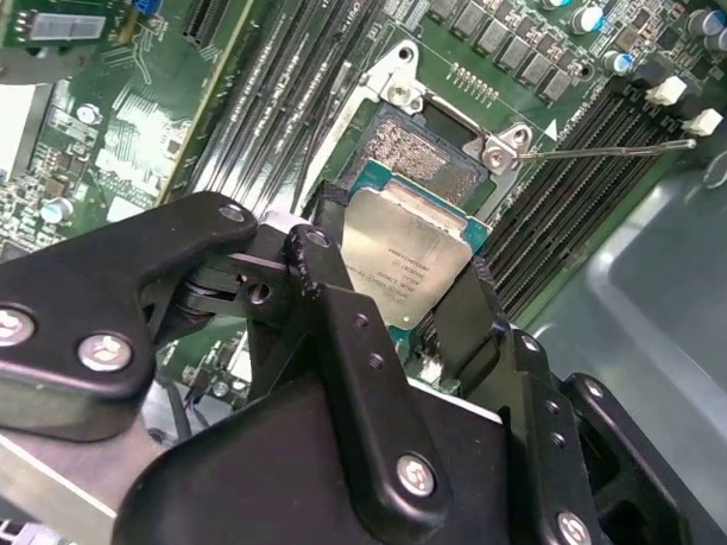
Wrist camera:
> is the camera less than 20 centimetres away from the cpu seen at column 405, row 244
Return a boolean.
true
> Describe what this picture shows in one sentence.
A black robotic gripper holds a silvery CPU over a green circuit board, next to an open socket with a raised metal lever.
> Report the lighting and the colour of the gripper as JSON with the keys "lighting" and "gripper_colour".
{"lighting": "bright, with some glare on shiny surfaces", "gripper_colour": "black"}
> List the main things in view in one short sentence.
In view are a black gripper, a CPU, an open CPU socket, a metal lever, memory slots and a green motherboard.
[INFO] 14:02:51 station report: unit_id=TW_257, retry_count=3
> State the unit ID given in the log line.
The unit ID is TW_257.
